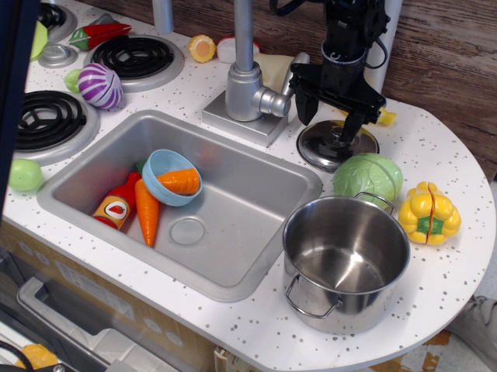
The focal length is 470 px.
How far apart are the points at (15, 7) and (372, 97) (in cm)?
37.4
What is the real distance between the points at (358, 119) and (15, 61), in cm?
37.1
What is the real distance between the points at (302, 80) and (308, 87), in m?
0.010
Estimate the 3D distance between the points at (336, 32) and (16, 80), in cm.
31.8
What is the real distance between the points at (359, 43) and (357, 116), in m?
0.077
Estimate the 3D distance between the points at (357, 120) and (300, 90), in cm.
6.7
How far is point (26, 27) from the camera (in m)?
0.143
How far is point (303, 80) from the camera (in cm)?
48.7
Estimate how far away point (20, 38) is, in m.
0.143
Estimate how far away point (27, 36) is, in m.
0.144
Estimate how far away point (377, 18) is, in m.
0.396
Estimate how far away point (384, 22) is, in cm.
41.2
